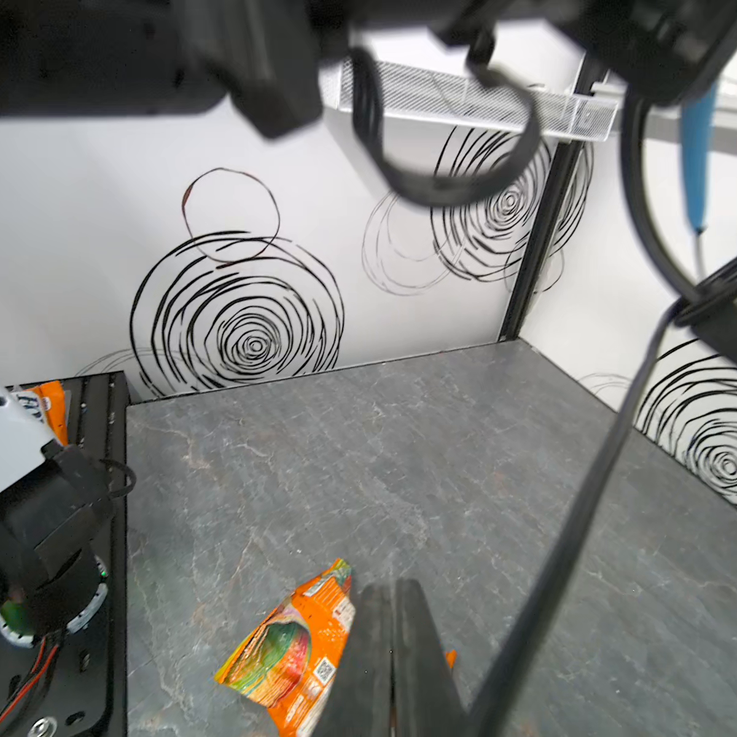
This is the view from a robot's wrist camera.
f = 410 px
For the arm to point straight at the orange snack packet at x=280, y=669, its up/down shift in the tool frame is 0.225 metres down.
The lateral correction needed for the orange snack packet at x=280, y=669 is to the left.
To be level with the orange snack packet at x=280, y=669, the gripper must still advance 0.110 metres.
